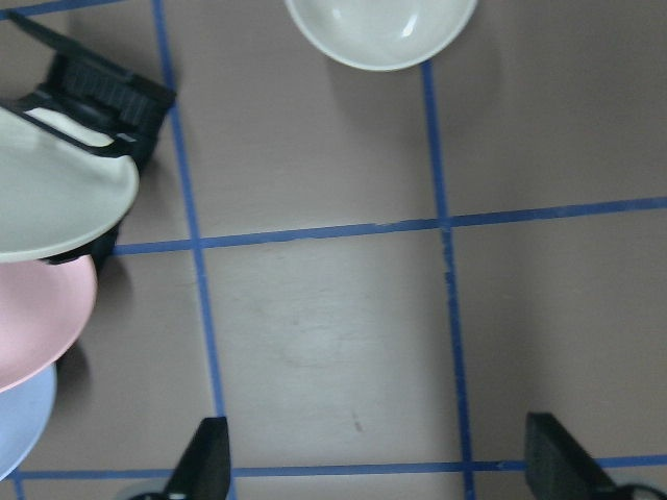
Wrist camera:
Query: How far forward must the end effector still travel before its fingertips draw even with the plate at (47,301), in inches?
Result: Approximately 11 in.
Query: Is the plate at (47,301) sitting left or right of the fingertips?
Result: Should be left.
